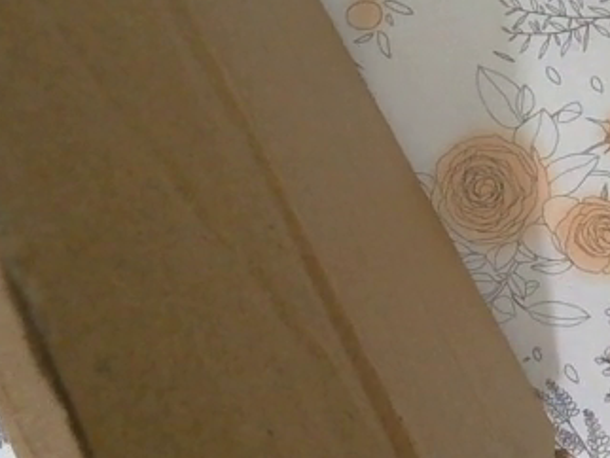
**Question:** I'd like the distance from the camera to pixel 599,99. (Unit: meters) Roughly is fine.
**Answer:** approximately 0.25 m

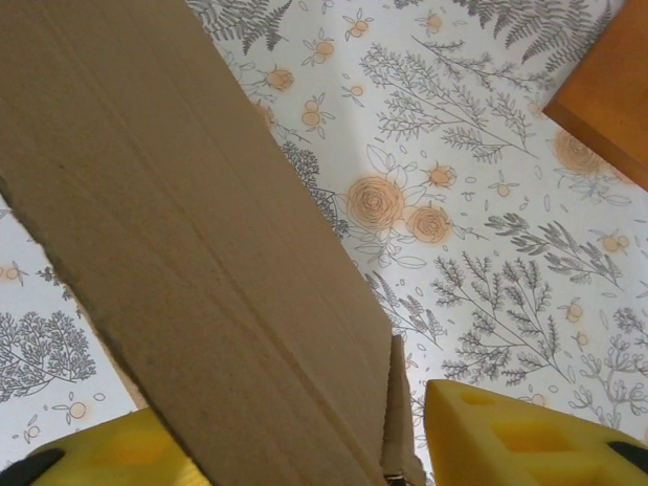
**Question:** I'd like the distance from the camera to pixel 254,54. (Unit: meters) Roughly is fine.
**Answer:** approximately 0.31 m

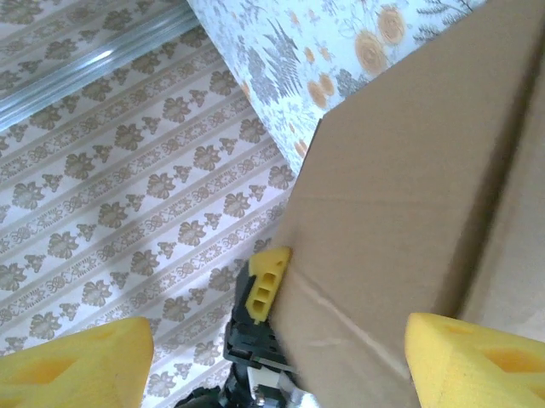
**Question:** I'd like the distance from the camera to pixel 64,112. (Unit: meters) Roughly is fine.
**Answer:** approximately 0.79 m

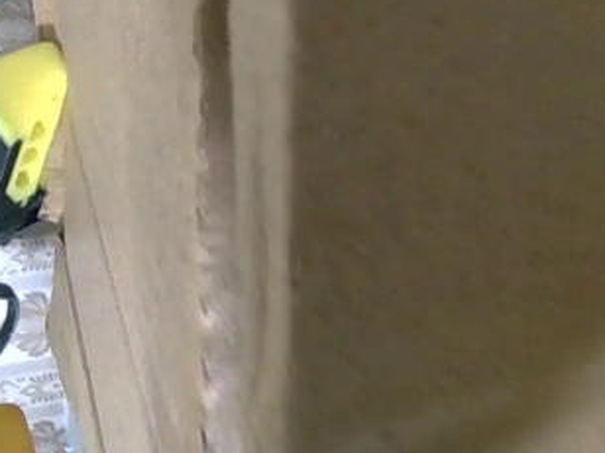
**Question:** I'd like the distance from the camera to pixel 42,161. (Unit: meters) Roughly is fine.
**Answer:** approximately 0.31 m

